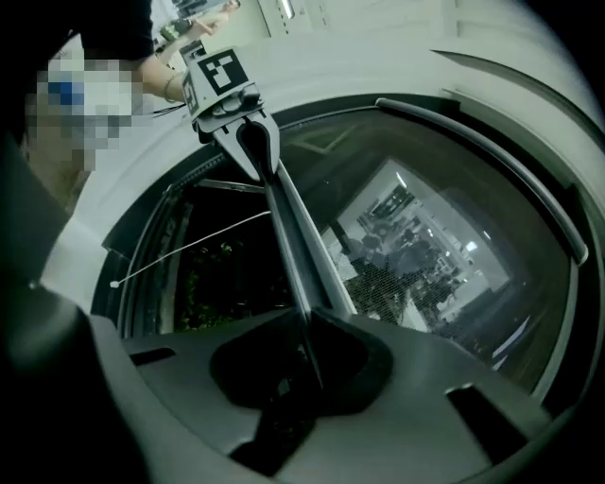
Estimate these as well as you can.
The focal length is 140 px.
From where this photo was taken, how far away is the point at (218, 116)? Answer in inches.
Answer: 5.3
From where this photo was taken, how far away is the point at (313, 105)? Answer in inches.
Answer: 14.1
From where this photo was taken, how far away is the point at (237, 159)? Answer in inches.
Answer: 6.7
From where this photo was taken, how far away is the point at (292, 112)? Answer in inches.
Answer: 14.3
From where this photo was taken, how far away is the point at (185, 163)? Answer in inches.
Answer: 14.2
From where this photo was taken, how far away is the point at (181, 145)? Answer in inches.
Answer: 13.0
